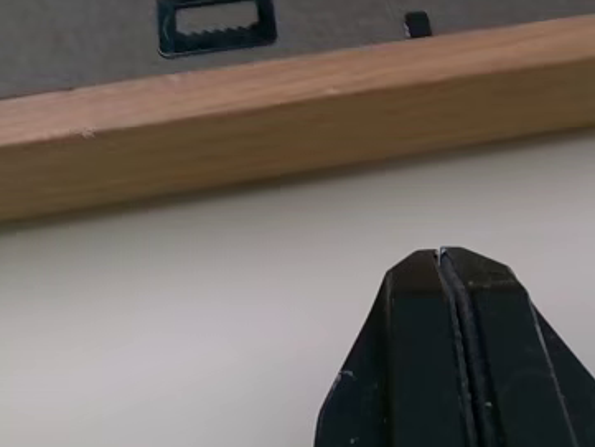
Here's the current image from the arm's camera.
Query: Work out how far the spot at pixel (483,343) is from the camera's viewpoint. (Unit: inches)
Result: 2.6 in.
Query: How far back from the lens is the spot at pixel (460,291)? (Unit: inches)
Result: 2.9 in.
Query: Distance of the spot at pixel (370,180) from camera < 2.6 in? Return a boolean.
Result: False
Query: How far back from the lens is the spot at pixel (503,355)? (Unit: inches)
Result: 2.5 in.
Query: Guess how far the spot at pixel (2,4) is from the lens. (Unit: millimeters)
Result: 141 mm.
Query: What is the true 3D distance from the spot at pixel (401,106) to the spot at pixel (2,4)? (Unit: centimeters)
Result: 8.6 cm.
